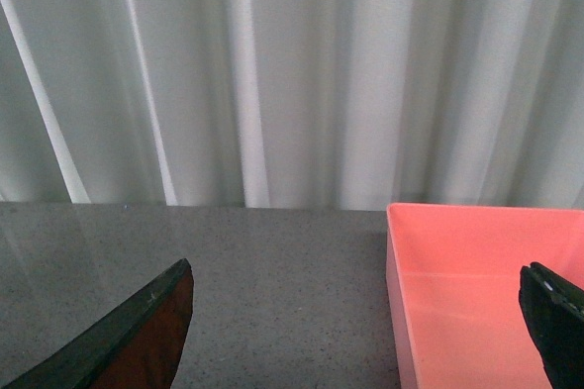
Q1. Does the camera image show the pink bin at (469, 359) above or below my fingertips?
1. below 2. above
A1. 1

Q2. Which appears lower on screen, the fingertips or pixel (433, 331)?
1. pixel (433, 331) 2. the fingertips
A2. 1

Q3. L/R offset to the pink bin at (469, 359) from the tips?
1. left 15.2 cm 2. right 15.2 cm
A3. 2

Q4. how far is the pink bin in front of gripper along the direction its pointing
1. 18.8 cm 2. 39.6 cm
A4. 1

